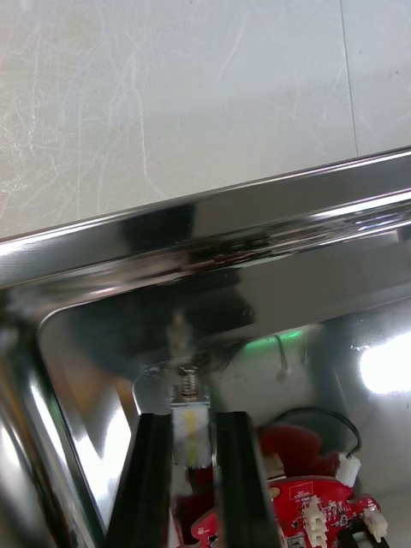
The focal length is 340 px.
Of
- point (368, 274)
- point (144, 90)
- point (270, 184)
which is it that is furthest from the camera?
point (368, 274)

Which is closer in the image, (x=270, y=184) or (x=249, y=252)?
(x=270, y=184)

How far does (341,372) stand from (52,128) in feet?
0.462

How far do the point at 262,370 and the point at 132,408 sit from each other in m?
0.053

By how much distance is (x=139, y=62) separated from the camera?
0.350ft

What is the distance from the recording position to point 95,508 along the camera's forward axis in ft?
0.448

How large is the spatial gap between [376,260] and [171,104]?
0.095m

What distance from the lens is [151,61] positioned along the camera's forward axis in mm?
107

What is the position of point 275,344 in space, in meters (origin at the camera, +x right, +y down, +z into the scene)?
(0.030, 0.031, 0.131)

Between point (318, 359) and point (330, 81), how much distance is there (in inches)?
4.05

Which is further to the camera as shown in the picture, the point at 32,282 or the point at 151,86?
the point at 151,86

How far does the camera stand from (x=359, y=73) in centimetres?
11.5

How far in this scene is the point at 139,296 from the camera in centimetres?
12.0

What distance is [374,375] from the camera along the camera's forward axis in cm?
14.0

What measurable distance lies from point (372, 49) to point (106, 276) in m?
0.119

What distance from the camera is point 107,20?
0.103 m

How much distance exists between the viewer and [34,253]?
8.5 cm

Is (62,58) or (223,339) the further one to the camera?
(223,339)

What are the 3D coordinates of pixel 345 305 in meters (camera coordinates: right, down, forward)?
(0.058, 0.015, 0.131)

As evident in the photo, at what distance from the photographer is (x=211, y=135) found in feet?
0.373

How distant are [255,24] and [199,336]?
0.108 m

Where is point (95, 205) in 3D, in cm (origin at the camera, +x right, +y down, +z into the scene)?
(-3.5, -2.1, 11.4)

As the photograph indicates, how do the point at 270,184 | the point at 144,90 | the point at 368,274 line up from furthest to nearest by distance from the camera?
the point at 368,274 > the point at 144,90 > the point at 270,184
